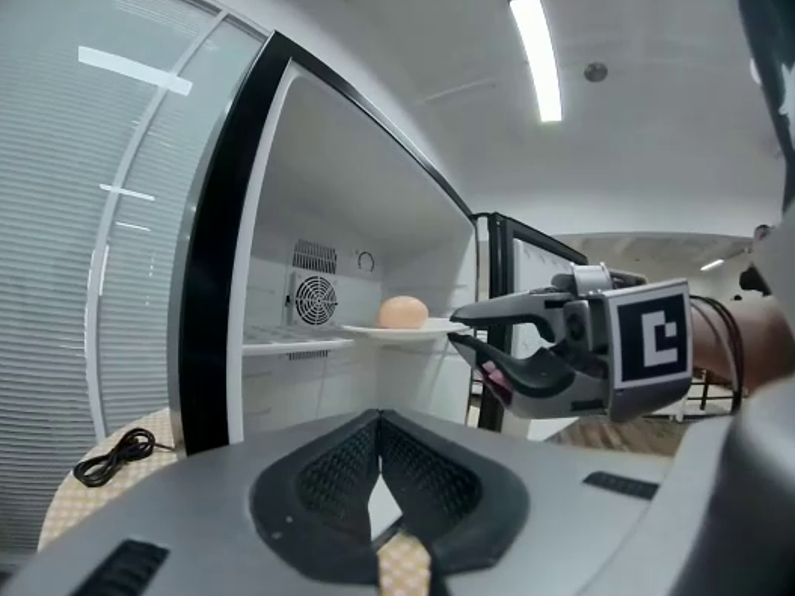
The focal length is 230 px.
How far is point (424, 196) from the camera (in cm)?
28.9
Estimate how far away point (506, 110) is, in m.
1.966
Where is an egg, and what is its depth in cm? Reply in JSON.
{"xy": [400, 311], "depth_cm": 24.4}
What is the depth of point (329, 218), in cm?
34.7
